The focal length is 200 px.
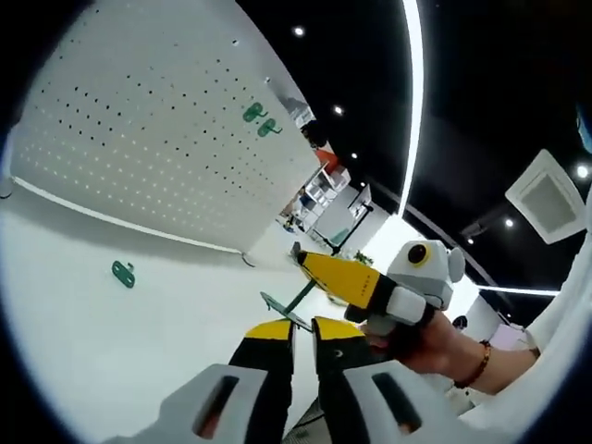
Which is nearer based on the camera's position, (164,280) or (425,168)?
(164,280)

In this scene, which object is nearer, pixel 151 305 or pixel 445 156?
pixel 151 305

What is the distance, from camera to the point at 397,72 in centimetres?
162.9

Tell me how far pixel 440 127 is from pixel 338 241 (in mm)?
2145

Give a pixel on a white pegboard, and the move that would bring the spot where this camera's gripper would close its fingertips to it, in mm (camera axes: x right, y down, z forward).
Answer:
(157, 139), offset (-226, -190, 105)

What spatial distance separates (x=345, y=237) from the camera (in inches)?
86.84

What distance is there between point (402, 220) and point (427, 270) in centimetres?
586.3

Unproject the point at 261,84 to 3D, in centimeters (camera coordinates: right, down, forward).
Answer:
(-7.2, -26.2, 28.8)

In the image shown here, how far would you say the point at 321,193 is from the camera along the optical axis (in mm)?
4638

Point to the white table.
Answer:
[102,342]

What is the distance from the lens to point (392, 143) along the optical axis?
121.92 inches

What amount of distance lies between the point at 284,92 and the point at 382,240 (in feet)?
14.763

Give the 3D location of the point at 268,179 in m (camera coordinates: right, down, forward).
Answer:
(-0.078, -0.116, 0.474)

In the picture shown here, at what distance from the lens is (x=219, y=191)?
39.2 cm

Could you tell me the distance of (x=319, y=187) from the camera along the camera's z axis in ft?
14.664

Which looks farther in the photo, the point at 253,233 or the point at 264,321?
the point at 253,233

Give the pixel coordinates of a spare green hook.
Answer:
[122,273]

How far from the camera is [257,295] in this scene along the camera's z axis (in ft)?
1.469

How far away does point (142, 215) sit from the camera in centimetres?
28.5

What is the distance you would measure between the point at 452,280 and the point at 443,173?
3516 millimetres
